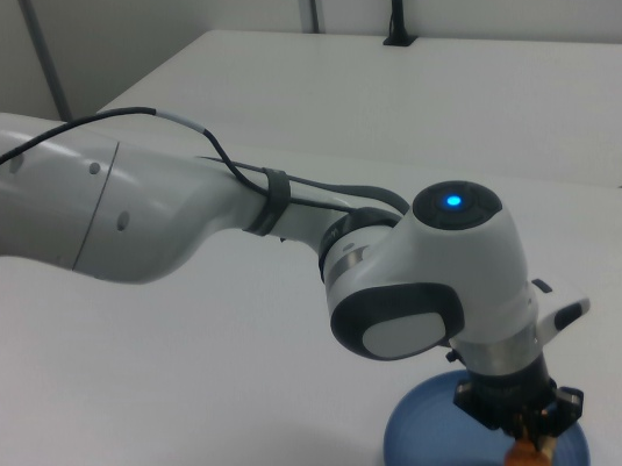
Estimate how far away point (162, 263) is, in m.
0.539
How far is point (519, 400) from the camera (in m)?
0.668
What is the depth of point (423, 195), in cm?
59.0
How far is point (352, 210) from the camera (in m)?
0.663
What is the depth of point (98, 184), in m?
0.511
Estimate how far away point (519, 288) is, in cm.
59.1
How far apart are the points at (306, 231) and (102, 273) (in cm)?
21.6
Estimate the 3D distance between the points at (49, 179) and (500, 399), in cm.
45.6
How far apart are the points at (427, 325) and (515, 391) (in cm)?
14.9
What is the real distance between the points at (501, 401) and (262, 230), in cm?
28.1
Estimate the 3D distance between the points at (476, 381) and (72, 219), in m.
0.409
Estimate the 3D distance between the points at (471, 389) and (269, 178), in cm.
31.0
